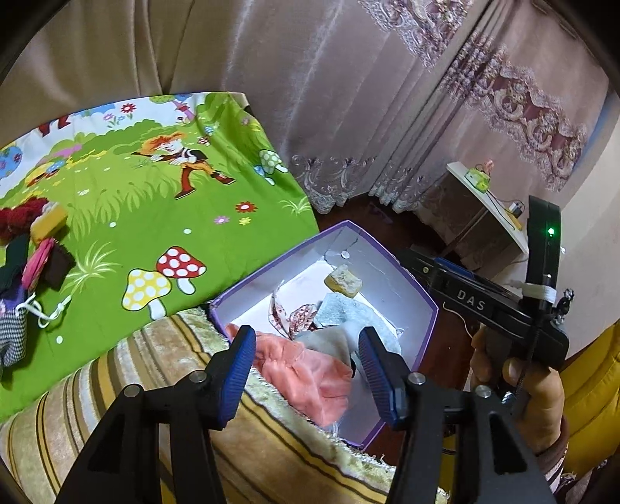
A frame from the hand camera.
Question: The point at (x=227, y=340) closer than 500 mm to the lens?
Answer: Yes

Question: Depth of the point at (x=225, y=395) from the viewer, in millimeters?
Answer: Approximately 72 mm

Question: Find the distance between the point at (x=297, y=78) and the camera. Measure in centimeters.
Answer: Approximately 57.5 cm

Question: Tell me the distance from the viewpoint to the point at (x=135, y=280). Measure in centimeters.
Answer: Approximately 23.1 cm

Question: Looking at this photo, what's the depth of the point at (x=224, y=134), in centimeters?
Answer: Approximately 45.6 cm

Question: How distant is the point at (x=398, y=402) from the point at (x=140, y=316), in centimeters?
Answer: Approximately 25.6 cm

